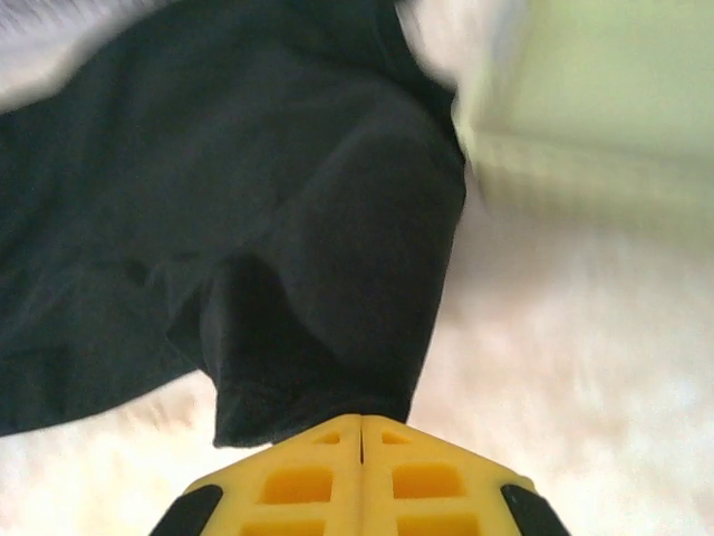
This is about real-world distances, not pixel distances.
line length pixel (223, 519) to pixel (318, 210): 155 millimeters
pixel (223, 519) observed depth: 56 millimeters
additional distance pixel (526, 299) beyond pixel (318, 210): 90 millimeters
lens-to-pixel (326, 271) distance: 173 millimeters
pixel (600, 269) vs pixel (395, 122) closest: pixel (395, 122)
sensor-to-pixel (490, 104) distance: 285 millimeters
